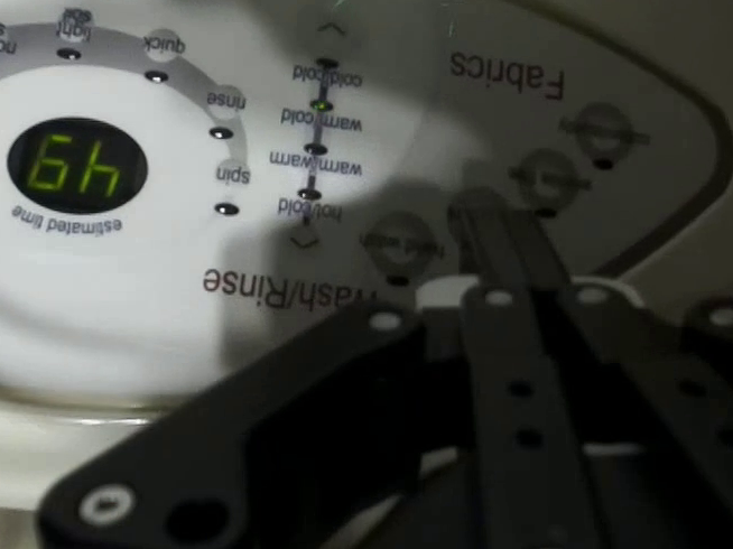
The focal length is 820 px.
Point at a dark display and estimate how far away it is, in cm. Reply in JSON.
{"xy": [74, 158], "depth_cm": 20.7}
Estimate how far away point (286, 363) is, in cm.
11.0
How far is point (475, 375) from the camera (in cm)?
10.1
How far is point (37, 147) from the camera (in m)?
0.207
